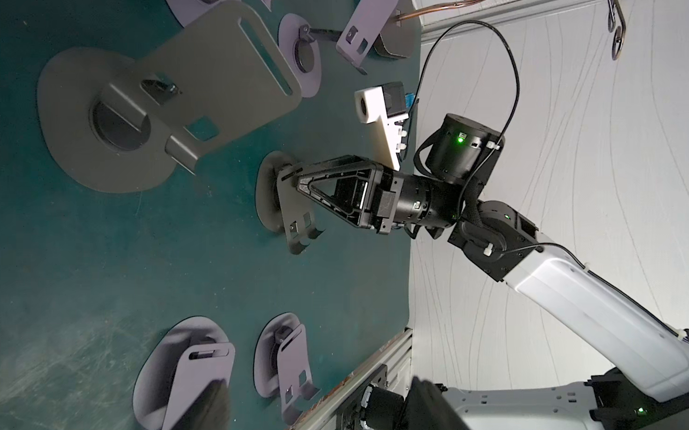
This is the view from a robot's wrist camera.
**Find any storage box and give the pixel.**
No storage box in view, so I can't say.

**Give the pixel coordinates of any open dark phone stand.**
(191, 93)

